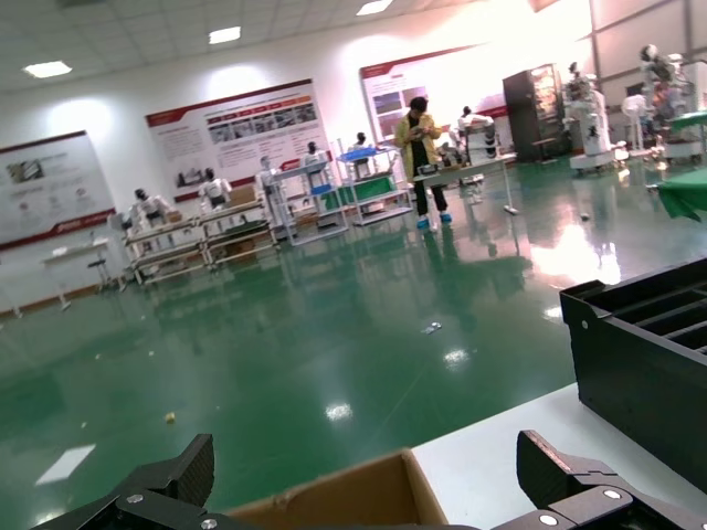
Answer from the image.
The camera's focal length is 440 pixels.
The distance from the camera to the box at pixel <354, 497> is 0.4 metres.
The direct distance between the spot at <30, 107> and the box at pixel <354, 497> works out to 7.6 metres.
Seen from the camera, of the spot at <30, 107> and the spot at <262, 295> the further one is the spot at <30, 107>.
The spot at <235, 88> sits 6.7 metres from the camera.
